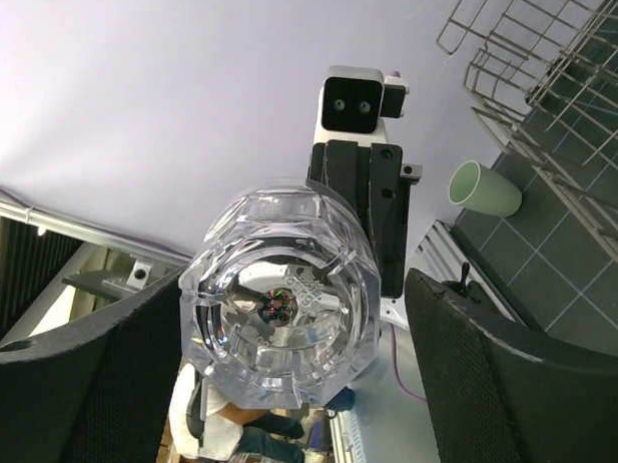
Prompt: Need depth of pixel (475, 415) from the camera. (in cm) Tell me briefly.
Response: Pixel (475, 415) is at a depth of 9.0 cm.

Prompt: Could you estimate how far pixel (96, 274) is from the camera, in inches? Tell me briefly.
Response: The depth of pixel (96, 274) is 33.1 in.

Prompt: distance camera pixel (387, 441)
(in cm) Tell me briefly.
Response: The z-distance from the camera to pixel (387, 441) is 79.3 cm.

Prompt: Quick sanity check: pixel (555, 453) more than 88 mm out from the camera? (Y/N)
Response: N

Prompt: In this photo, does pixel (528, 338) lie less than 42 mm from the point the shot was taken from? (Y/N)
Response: N

